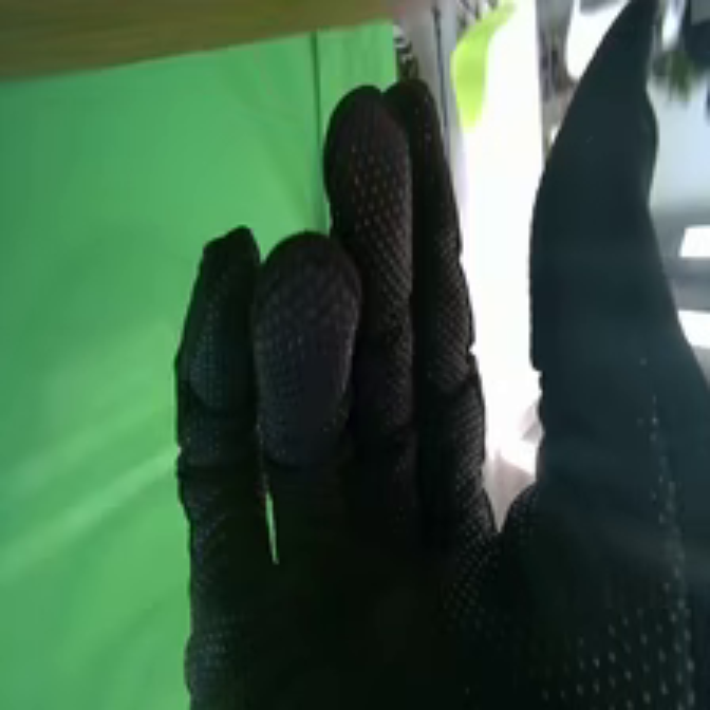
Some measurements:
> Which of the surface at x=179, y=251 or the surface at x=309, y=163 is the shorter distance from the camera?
The surface at x=179, y=251 is closer to the camera.
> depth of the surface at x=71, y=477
94.1 cm.
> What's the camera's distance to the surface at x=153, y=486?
It's roughly 105.6 cm from the lens.
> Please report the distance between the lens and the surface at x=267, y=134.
The depth is 113.3 cm.
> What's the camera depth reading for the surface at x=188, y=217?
Roughly 102.6 cm.
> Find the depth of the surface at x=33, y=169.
Approximately 83.9 cm.
